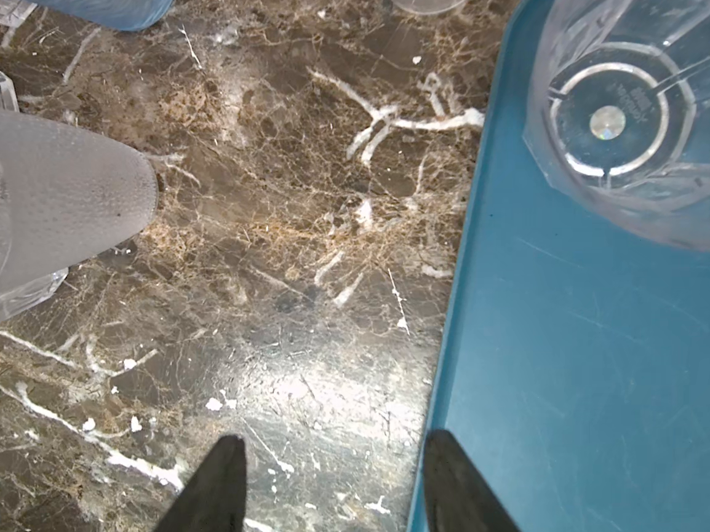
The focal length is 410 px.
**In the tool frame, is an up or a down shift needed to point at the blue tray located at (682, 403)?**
Down.

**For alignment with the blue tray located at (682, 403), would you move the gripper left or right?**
Right.

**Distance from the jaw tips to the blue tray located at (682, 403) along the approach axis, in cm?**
7.2 cm.

